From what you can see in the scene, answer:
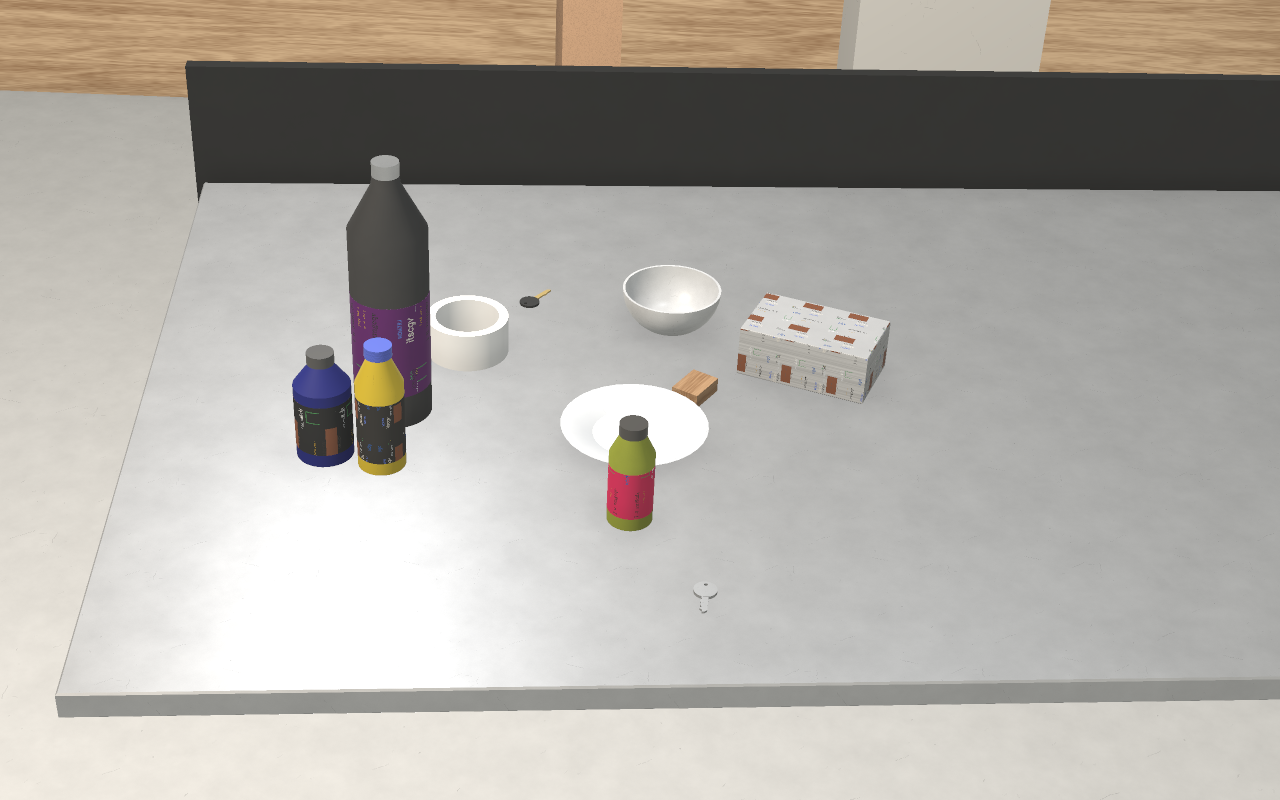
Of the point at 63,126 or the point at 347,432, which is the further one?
the point at 63,126

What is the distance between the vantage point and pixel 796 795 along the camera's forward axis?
8.896ft

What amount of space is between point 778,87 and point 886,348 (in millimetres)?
510

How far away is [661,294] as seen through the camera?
2337mm

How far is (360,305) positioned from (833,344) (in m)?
0.552

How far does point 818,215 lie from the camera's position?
2580mm

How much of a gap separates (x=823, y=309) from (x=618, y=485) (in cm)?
44.3

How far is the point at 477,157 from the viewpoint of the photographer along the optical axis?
2592 millimetres

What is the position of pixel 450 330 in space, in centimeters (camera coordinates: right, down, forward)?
(-22.3, -8.2, 218.3)

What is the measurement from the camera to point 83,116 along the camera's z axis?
4569 millimetres

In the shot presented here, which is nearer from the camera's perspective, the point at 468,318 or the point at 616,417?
the point at 616,417

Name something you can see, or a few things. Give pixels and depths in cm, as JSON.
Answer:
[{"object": "key", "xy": [704, 593], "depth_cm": 185.9}]

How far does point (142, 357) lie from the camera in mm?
3645

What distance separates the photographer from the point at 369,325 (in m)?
2.021

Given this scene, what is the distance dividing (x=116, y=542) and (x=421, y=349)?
39.1cm

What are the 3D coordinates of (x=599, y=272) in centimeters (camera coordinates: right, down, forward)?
(-5.3, -16.6, 241.6)

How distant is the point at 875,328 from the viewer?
86.57 inches

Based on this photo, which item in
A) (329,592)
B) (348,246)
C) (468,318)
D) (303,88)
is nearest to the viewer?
(329,592)
